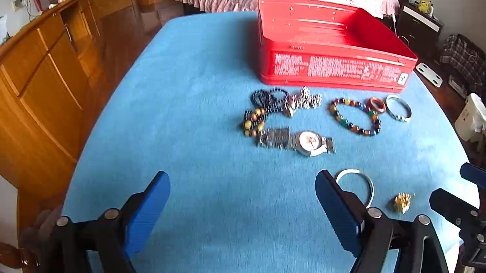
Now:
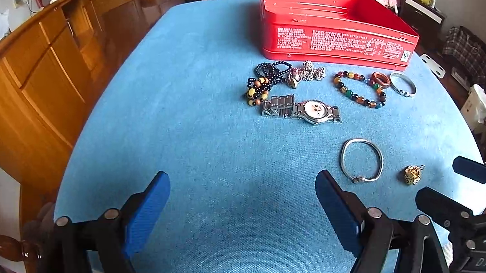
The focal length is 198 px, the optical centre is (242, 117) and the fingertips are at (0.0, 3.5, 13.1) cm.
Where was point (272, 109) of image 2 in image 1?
[268, 141]
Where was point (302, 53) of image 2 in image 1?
[299, 79]
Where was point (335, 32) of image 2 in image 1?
[333, 58]
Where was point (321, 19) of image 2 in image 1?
[319, 46]
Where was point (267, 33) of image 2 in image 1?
[265, 58]
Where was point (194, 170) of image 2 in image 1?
[191, 198]
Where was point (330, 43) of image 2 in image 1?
[327, 69]
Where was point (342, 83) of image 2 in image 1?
[337, 111]
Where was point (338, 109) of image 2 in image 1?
[332, 140]
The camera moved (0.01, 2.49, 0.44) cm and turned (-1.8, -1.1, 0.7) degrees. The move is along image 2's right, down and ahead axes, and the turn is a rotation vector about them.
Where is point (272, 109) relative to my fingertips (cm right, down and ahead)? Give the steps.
Match in image 1: (268, 141)
Lens distortion: small
With the camera's turn undone = (268, 141) rotated by (1.8, 1.1, -0.7) degrees = (272, 134)
Disparity in y = 134 - 109 = 25 px
Pixels from centre = 134 - 117 = 17 px
Depth = (focal length · move down - pixels from centre · move ahead) / disparity = (198 · 2.49 - 17 · 0.44) / 25 = (493.02 - 7.48) / 25 = 485.54 / 25 = 19.4 cm
Right of the camera = (x - centre x) · depth / focal length = (272 - 242) · 19.4 / 198 = 2.9 cm
Down from the camera = (y - centre y) · depth / focal length = (109 - 117) · 19.4 / 198 = -0.8 cm
Offset = (right, down, depth) - fingertips = (2.9, -0.8, 19.4) - (0.0, 3.5, 13.1) = (2.9, -4.3, 6.3) cm
Between the fingers? no
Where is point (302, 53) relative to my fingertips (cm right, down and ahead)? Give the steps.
Match in image 1: (299, 79)
Lens distortion: too large to triangulate
Depth ≈ 24.0 cm
Right of the camera ≈ 7.8 cm
Down from the camera ≈ -8.3 cm
Offset = (right, down, depth) - fingertips = (7.8, -8.3, 24.0) - (0.0, 3.5, 13.1) = (7.8, -11.8, 10.9) cm
Between the fingers? no
